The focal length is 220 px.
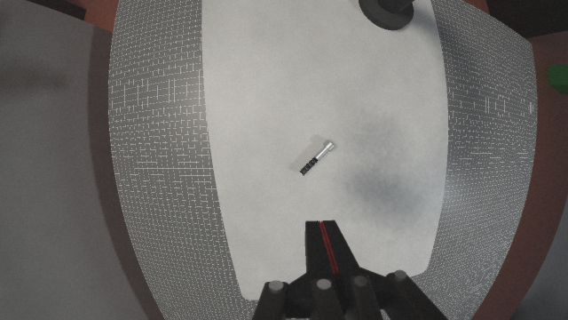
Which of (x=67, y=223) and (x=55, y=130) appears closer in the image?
(x=55, y=130)

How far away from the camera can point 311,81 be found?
0.278 m

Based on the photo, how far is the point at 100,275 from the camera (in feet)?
1.139

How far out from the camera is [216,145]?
29.5 centimetres

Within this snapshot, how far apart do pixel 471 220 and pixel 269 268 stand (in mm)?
434

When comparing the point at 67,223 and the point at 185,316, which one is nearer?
the point at 67,223

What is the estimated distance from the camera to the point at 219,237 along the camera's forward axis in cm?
32.5

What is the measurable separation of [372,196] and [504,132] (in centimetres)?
36.2

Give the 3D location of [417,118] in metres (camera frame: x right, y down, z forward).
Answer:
(0.208, -0.064, 0.287)

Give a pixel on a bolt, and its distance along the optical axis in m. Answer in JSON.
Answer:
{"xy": [318, 156], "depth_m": 0.286}

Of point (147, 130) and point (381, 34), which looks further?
point (147, 130)

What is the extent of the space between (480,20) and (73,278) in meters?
1.027

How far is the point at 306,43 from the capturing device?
0.875 ft

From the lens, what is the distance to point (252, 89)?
0.280 m

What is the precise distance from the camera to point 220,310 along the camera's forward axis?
14.31 inches

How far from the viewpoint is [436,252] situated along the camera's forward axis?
0.339 metres

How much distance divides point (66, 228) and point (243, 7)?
1.795 feet

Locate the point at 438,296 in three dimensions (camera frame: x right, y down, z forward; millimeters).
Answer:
(396, 348, 371)
